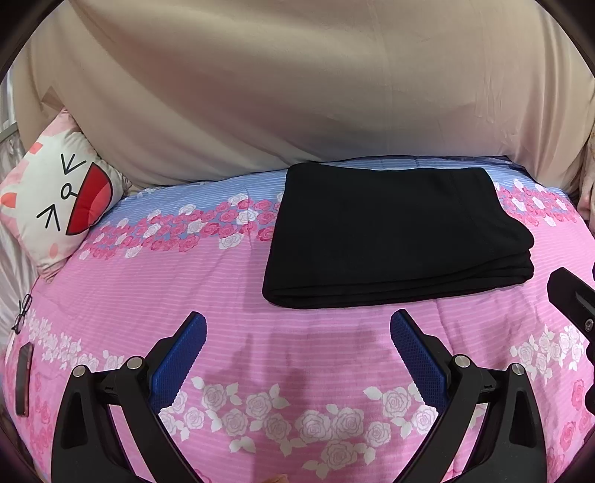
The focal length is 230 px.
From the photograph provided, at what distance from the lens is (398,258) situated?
0.183m

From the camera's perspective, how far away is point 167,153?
37.5 cm

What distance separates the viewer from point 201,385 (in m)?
0.157

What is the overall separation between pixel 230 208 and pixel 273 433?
31.9 centimetres

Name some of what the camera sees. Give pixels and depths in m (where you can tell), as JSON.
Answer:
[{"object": "beige sheet", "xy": [297, 93], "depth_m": 0.253}, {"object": "cat-face pillow", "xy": [56, 200]}, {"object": "pink rose bedspread", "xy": [297, 372], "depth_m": 0.162}, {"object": "black pants", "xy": [394, 233], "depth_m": 0.201}, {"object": "dark phone", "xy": [22, 379]}]

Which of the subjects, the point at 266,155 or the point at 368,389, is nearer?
the point at 368,389

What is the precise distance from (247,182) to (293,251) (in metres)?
0.257

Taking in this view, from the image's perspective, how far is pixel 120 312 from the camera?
222 millimetres

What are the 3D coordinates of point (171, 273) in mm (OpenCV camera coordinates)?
(-164, 32, 264)

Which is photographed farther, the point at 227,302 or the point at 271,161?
the point at 271,161

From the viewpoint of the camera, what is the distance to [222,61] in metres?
0.211

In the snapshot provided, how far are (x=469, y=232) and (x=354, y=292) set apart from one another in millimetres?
135

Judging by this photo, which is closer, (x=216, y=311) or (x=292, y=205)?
(x=216, y=311)

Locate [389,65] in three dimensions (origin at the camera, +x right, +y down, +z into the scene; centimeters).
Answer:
(11.4, -23.0, 20.4)

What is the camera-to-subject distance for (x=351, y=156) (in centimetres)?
37.8

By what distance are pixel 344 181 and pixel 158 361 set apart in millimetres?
259

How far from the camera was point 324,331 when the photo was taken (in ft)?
0.609

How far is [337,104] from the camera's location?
26.5 cm
